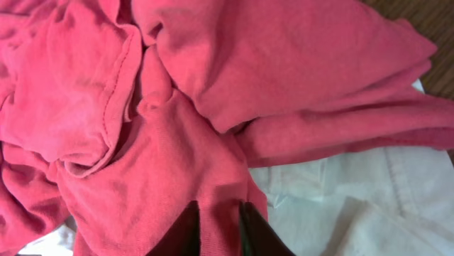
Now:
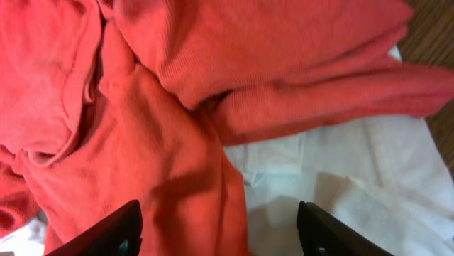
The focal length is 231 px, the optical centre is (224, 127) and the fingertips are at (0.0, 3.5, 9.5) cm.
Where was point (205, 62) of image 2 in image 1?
[240, 92]
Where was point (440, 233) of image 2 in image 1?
out of view
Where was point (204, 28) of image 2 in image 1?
[240, 61]
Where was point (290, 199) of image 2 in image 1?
[311, 222]
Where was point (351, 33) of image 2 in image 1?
[376, 67]
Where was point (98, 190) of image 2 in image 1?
[127, 203]
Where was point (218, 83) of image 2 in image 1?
[251, 111]
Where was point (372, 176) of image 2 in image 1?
[393, 204]
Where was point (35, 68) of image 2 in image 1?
[77, 86]
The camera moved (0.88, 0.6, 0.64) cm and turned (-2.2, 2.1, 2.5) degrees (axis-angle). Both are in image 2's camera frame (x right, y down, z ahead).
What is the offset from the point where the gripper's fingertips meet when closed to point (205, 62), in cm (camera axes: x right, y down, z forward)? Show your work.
Match in image 1: (240, 92)
Lens distortion: small
Corrected for the turn = (240, 92) rotated by (2.2, -2.1, -2.5) degrees = (230, 82)
Shift in x = 230 - 205 = 25 px
Pixels from centre = 230 - 224 = 6 px
Depth = (focal length · move right - pixels from centre · move ahead) / shift = (231 · 0.88 - 6 · 0.64) / 25 = (203.28 - 3.84) / 25 = 199.44 / 25 = 8.0 cm
Right of the camera = (x - centre x) · depth / focal length = (205 - 224) · 8.0 / 231 = -0.7 cm
Down from the camera = (y - centre y) · depth / focal length = (62 - 127) · 8.0 / 231 = -2.3 cm
From the fingertips = (right, down, depth) - fingertips = (-0.7, -2.3, 8.0) - (0.0, 3.5, 9.5) = (-0.7, -5.8, -1.5) cm
Between the fingers? no
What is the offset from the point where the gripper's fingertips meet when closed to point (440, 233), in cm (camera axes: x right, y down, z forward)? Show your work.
Match in image 1: out of view, so can't triangulate
Depth ≈ 8.5 cm
Right of the camera = (x - centre x) · depth / focal length = (440 - 224) · 8.5 / 231 = 7.9 cm
Down from the camera = (y - centre y) · depth / focal length = (233 - 127) · 8.5 / 231 = 3.9 cm
From the fingertips = (right, down, depth) - fingertips = (7.9, 3.9, 8.5) - (0.0, 3.5, 9.5) = (7.9, 0.4, -1.0) cm
Between the fingers? no
